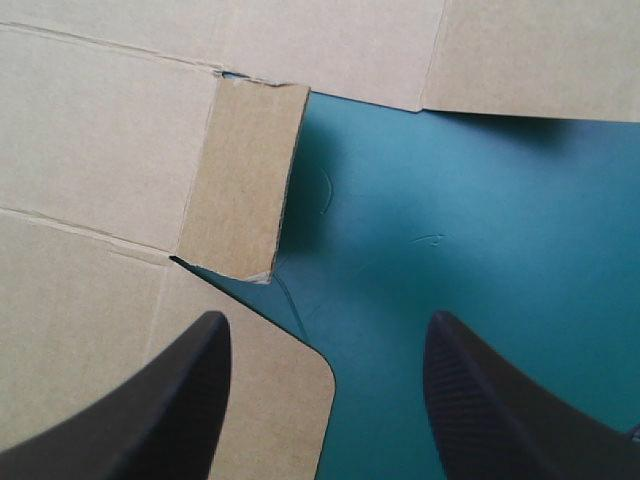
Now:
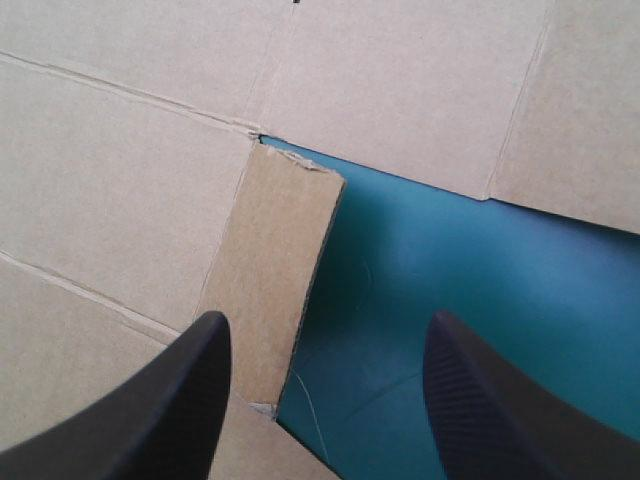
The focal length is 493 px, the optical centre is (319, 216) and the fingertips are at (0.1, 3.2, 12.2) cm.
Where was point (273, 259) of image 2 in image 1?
[253, 164]
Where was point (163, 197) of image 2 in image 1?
[138, 135]
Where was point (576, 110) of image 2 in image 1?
[484, 29]
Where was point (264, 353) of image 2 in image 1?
[254, 237]
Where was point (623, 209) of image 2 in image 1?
[522, 100]
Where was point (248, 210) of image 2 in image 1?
[221, 135]
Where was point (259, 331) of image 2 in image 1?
[247, 223]
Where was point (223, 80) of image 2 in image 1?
[185, 25]
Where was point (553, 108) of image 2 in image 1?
[466, 30]
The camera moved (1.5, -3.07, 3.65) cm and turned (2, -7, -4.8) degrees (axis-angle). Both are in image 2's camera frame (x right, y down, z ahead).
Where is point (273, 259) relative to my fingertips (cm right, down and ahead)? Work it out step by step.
In image 1: (253, 164)
Lens distortion: small
With the camera's turn undone = (253, 164) rotated by (-2, 7, 4.8) degrees = (317, 179)
Shift in y = 179 - 259 = -80 px
Pixels from centre = 179 - 216 = -37 px
Depth = (focal length * move down - pixels from centre * move ahead) / shift = (493 * (-3.07) - (-37) * 3.65) / (-80) = (-1513.51 - (-135.05)) / (-80) = -1378.46 / (-80) = 17.2 cm
Right of the camera = (x - centre x) * depth / focal length = (273 - 319) * 17.2 / 493 = -1.6 cm
Down from the camera = (y - centre y) * depth / focal length = (259 - 216) * 17.2 / 493 = 1.5 cm
From the fingertips = (right, down, depth) - fingertips = (-1.6, 1.5, 17.2) - (0.1, 3.2, 12.2) = (-1.7, -1.7, 5.0) cm
If I closed now, would that point be between the fingertips? no
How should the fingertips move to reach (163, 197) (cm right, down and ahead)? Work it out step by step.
In image 1: (138, 135)
Lens distortion: small
With the camera's turn undone = (138, 135) rotated by (-2, 7, 4.8) degrees = (211, 143)
Shift in y = 143 - 197 = -54 px
Pixels from centre = 143 - 216 = -73 px
Depth = (focal length * move down - pixels from centre * move ahead) / shift = (493 * (-3.07) - (-73) * 3.65) / (-54) = (-1513.51 - (-266.45)) / (-54) = -1247.06 / (-54) = 23.1 cm
Right of the camera = (x - centre x) * depth / focal length = (163 - 319) * 23.1 / 493 = -7.3 cm
Down from the camera = (y - centre y) * depth / focal length = (197 - 216) * 23.1 / 493 = -0.9 cm
From the fingertips = (right, down, depth) - fingertips = (-7.3, -0.9, 23.1) - (0.1, 3.2, 12.2) = (-7.4, -4.1, 10.9) cm
If I closed now, would that point be between the fingertips? no
